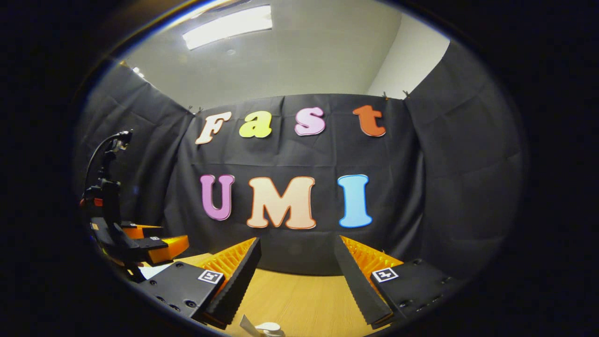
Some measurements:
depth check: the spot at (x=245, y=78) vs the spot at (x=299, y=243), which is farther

the spot at (x=245, y=78)

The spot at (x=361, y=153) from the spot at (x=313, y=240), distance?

61.2 cm

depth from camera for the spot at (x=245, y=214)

77.9 cm

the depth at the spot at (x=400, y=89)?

108.3 cm

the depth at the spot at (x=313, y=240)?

71.0 cm

